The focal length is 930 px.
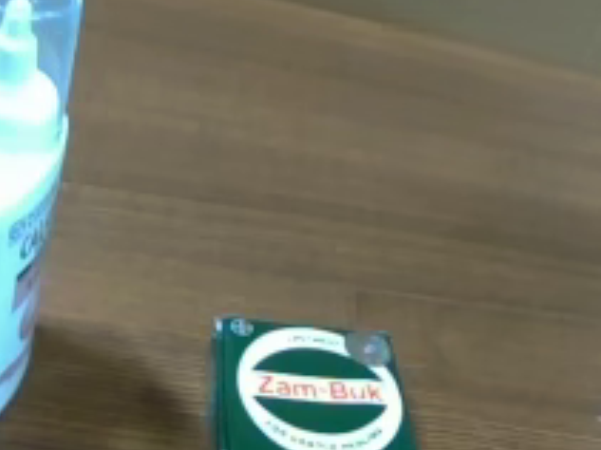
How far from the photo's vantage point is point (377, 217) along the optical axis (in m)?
0.44

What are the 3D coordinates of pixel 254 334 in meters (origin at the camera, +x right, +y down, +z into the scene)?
(-0.014, 0.036, 0.318)

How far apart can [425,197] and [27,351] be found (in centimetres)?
23.1

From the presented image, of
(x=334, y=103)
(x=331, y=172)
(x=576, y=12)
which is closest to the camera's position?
(x=331, y=172)

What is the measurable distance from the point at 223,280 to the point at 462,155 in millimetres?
187

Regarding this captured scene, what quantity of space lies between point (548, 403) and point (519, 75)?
0.30 metres

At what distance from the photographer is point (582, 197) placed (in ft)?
1.66

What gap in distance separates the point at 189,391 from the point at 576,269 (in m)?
0.21

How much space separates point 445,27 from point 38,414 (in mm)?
416

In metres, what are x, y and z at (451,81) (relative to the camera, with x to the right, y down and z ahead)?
(0.097, -0.092, 0.580)

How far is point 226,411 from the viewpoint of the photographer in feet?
0.97

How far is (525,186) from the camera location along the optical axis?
49.8 centimetres

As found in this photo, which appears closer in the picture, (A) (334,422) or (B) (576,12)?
(A) (334,422)

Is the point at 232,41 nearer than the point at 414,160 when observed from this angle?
No

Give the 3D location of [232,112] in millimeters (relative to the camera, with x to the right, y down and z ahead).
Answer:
(-35, -60, 486)

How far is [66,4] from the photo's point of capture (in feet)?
0.76

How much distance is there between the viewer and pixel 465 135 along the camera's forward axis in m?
0.53

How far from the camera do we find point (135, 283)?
36.8 centimetres

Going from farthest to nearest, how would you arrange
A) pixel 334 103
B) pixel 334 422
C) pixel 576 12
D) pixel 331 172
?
pixel 576 12
pixel 334 103
pixel 331 172
pixel 334 422

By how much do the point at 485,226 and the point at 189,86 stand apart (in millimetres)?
173

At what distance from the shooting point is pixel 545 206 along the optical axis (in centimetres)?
48.7

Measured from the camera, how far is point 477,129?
0.54m
